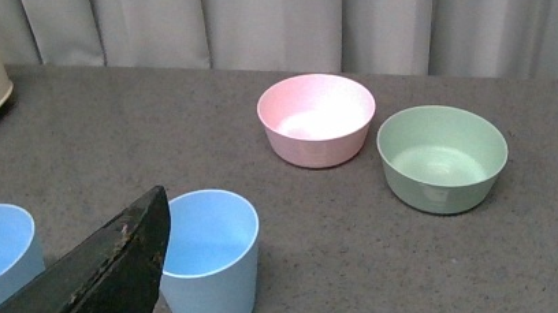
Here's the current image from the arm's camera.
- the pink bowl at column 316, row 116 real width: 11.2 centimetres
- the green bowl at column 443, row 153 width: 11.4 centimetres
